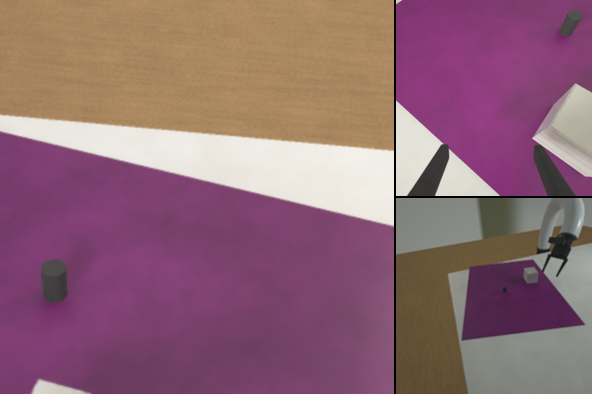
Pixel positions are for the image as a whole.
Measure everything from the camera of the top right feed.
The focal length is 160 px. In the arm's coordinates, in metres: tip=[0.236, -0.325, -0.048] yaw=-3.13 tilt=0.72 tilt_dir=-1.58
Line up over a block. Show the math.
Block: pixel (583, 133)
Going straight down, the gripper lands at: (490, 156)
Gap right in the image ≈ 0.070 m
Gap up in the image ≈ 0.013 m
Image right, in the arm's axes = (cos(yaw), sin(yaw)) = (cos(-3.13), sin(-3.13)) = (-1.000, -0.012)
Image up, in the arm's axes = (-sin(yaw), cos(yaw)) = (0.012, -1.000)
Move = gap right * image right + gap up * image up = 0.070 * (-1.000, -0.012) + 0.013 * (0.012, -1.000) = (-0.070, -0.014) m
Target = tip + move = (0.236, -0.325) + (-0.070, -0.014) = (0.166, -0.339) m
Distance to move = sqrt((-0.070)^2 + (-0.014)^2) = 0.071 m
Already lined up (within 0.02 m)? 0.071 >= 0.02, so no
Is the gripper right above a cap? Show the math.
Cap: pixel (570, 23)
Going straight down, the gripper lands at: (490, 156)
Gap right in the image ≈ 0.106 m
Gap up in the image ≈ 0.166 m
Image right, in the arm's axes = (cos(yaw), sin(yaw)) = (cos(-3.13), sin(-3.13)) = (-1.000, -0.012)
Image up, in the arm's axes = (-sin(yaw), cos(yaw)) = (0.012, -1.000)
Move = gap right * image right + gap up * image up = 0.106 * (-1.000, -0.012) + 0.166 * (0.012, -1.000) = (-0.104, -0.167) m
Target = tip + move = (0.236, -0.325) + (-0.104, -0.167) = (0.132, -0.492) m
Distance to move = sqrt((-0.104)^2 + (-0.167)^2) = 0.197 m
Lined up (within 0.02 m)? 0.197 >= 0.02, so no
